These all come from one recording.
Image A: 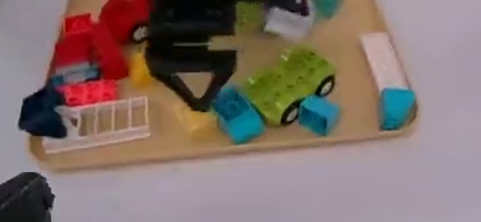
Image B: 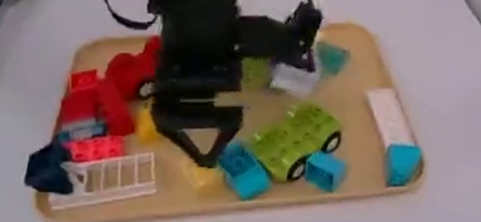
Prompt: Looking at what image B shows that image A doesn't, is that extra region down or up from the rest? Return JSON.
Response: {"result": "up"}

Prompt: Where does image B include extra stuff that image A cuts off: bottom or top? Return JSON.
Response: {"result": "top"}

